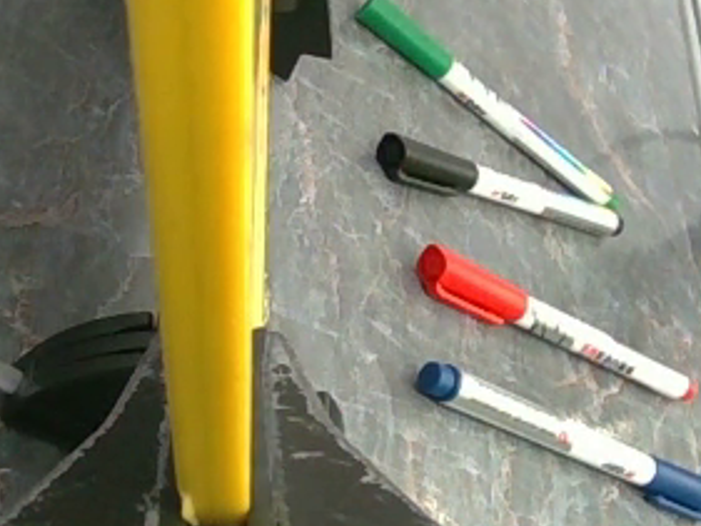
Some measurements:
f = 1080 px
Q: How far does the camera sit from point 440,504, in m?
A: 0.279 m
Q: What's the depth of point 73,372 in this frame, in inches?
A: 7.6 in
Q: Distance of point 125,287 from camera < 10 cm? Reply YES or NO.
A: NO
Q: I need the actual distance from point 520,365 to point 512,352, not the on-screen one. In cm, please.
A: 0.4 cm
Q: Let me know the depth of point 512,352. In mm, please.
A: 347 mm
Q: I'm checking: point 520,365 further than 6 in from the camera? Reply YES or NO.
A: YES
